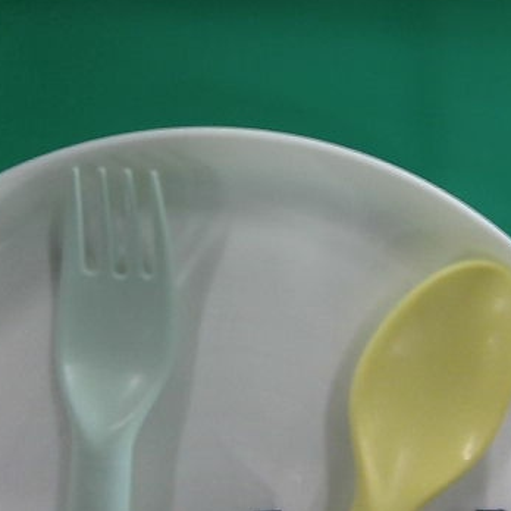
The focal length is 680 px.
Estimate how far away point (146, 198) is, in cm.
14.4
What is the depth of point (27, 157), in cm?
15.4
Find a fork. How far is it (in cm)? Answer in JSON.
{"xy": [116, 284], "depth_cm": 14.9}
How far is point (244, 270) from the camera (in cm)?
15.0
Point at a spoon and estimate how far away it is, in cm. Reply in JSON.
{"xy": [436, 376], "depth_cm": 14.6}
